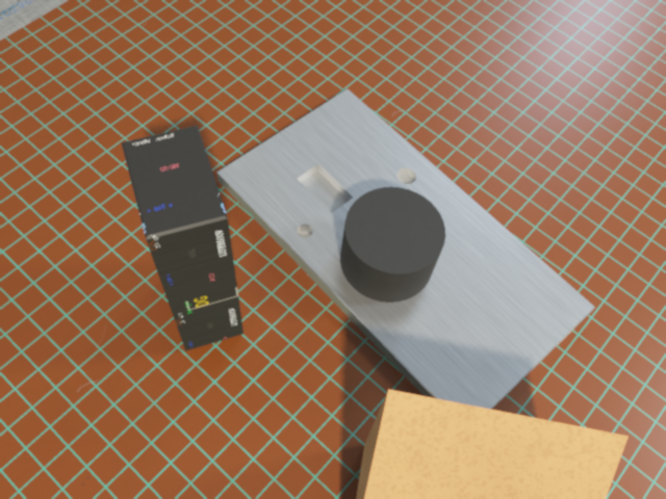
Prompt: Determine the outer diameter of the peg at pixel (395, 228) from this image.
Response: 4 centimeters

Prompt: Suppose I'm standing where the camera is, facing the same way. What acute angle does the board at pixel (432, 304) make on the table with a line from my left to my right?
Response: 48°

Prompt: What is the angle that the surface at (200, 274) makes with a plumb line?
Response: 0°

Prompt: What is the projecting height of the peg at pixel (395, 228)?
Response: 3 centimeters

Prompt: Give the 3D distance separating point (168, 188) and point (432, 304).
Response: 14 centimeters

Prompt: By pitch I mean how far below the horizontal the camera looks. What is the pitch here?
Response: 61°

